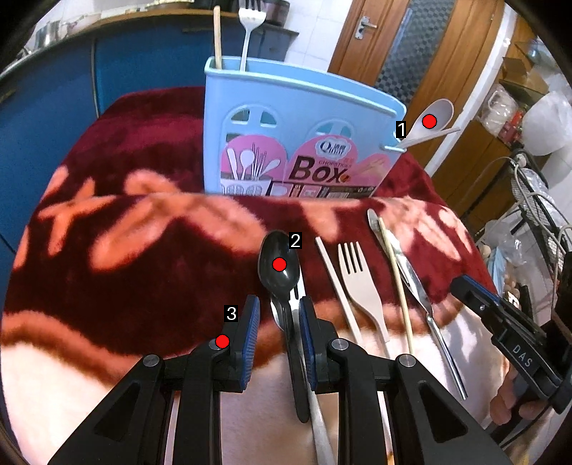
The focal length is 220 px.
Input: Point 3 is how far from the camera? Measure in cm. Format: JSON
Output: {"estimate_cm": 7.9}
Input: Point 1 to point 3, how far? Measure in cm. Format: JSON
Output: {"estimate_cm": 23.7}
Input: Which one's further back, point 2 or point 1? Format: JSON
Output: {"estimate": "point 1"}
